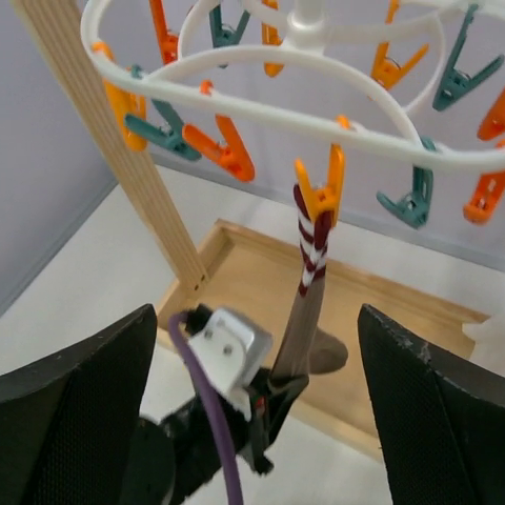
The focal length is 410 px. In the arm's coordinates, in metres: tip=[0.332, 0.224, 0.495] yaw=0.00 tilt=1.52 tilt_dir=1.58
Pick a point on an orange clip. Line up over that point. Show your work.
Orange clip: at (321, 192)
Going straight down, the gripper lands at: (308, 491)
Gap right in the image ≈ 0.032 m
Gap up in the image ≈ 0.110 m
Image right, in the arm's axes = (cos(yaw), sin(yaw)) = (cos(0.00), sin(0.00)) = (1.000, 0.000)
Image up, in the arm's axes = (-sin(yaw), cos(yaw)) = (0.000, 1.000)
Move = gap right × image right + gap up × image up = 0.032 × (1.000, 0.000) + 0.110 × (0.000, 1.000) = (0.032, 0.110) m
Goal = tip + move = (0.332, 0.224) + (0.032, 0.110) = (0.364, 0.334) m
Length of the move = √(0.032² + 0.110²) = 0.115 m
Lined up to begin with (within 0.02 m)? 0.115 ≥ 0.02, so no
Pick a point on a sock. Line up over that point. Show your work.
Sock: at (300, 316)
Going straight down, the gripper lands at: (308, 491)
Gap right in the image ≈ 0.012 m
Gap up in the image ≈ 0.082 m
Image right, in the arm's axes = (cos(yaw), sin(yaw)) = (cos(0.00), sin(0.00)) = (1.000, 0.000)
Image up, in the arm's axes = (-sin(yaw), cos(yaw)) = (0.000, 1.000)
Move = gap right × image right + gap up × image up = 0.012 × (1.000, 0.000) + 0.082 × (0.000, 1.000) = (0.012, 0.082) m
Goal = tip + move = (0.332, 0.224) + (0.012, 0.082) = (0.344, 0.306) m
Length of the move = √(0.012² + 0.082²) = 0.083 m
Lined up to begin with (within 0.02 m)? 0.083 ≥ 0.02, so no
